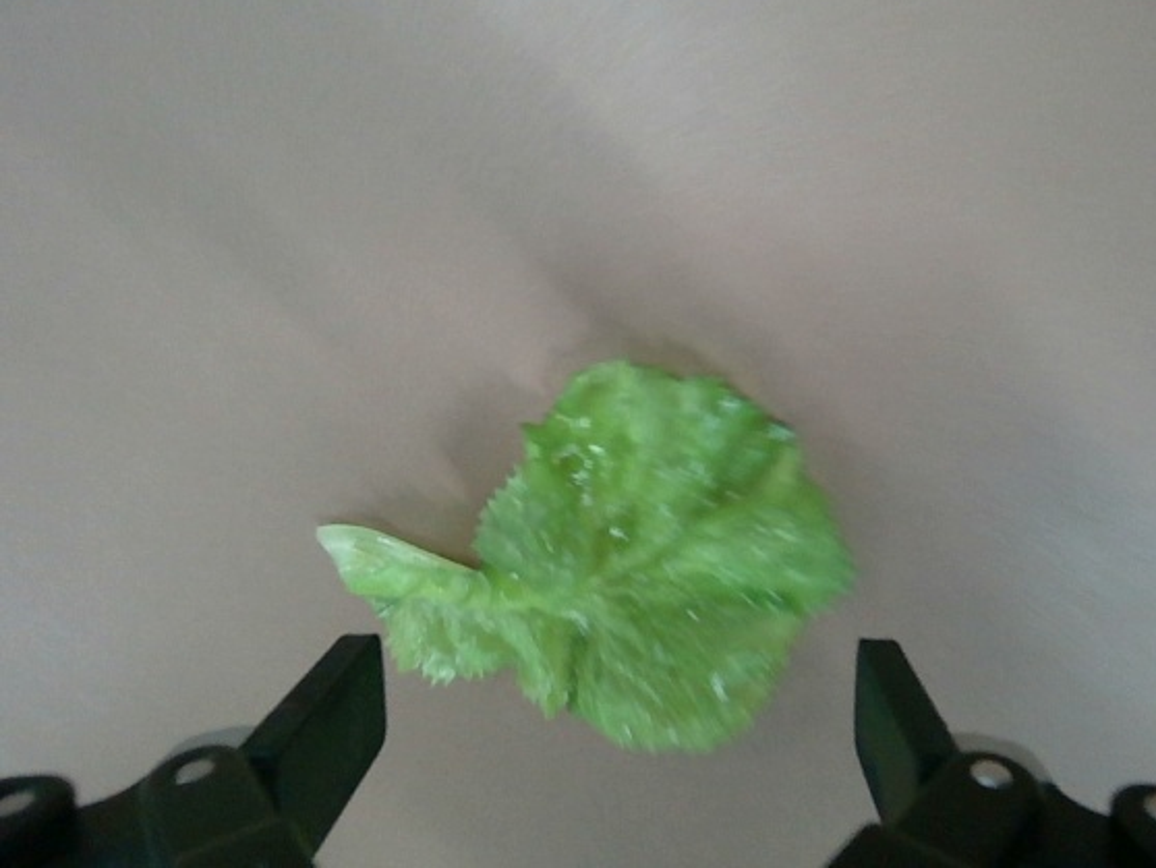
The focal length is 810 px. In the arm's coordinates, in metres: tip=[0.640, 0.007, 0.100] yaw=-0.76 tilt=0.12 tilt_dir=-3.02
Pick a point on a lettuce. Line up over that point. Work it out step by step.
Lettuce: at (651, 547)
Going straight down, the gripper lands at: (660, 521)
Gap right in the image ≈ -0.004 m
Gap up in the image ≈ -0.009 m
Image right, in the arm's axes = (cos(yaw), sin(yaw)) = (cos(-0.76), sin(-0.76)) = (0.725, -0.689)
Image up, in the arm's axes = (-sin(yaw), cos(yaw)) = (0.689, 0.725)
Move = gap right · image right + gap up · image up = -0.004 · (0.725, -0.689) + (-0.009) · (0.689, 0.725) = (-0.009, -0.004) m
Goal = tip + move = (0.640, 0.007) + (-0.009, -0.004) = (0.631, 0.003) m
Distance to move = √((-0.009)² + (-0.004)²) = 0.010 m
Lined up to begin with (within 0.02 m)? 0.010 < 0.02, so yes
